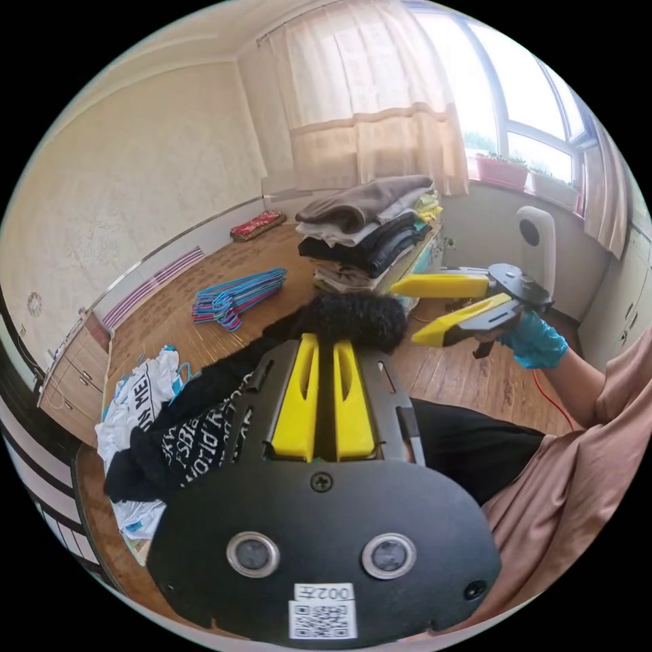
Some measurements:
Question: Of the surface at (x=265, y=228) and the surface at (x=341, y=177), which lies nearer to the camera?
[a] the surface at (x=265, y=228) [b] the surface at (x=341, y=177)
Answer: b

Question: Looking at this photo, what's the depth of the surface at (x=256, y=354)?
[a] 502 millimeters [b] 307 millimeters
Answer: a

Question: Measure how far the surface at (x=164, y=337) and the surface at (x=462, y=237) are from each other.
[a] 3426 millimeters [b] 5843 millimeters [c] 1177 millimeters [d] 2008 millimeters
Answer: d

Question: Give the depth of the surface at (x=468, y=354) relative to the camera.
[a] 980 millimeters [b] 1748 millimeters
Answer: a

Question: Relative to the camera, is the surface at (x=462, y=237) farther off than the surface at (x=164, y=337)?
[a] Yes [b] No
Answer: a

Question: Quick one: depth of the surface at (x=458, y=210)?
[a] 1007 millimeters [b] 236 millimeters [c] 488 millimeters [d] 114 millimeters
Answer: a

